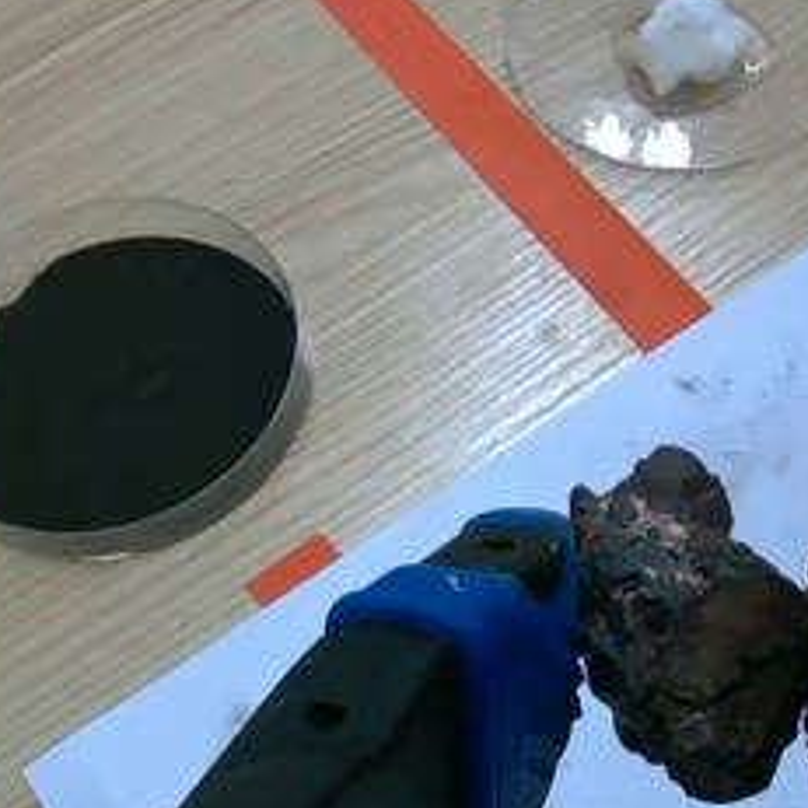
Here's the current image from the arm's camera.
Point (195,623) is 0.00 m above the tabletop.
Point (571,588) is 0.15 m above the tabletop.
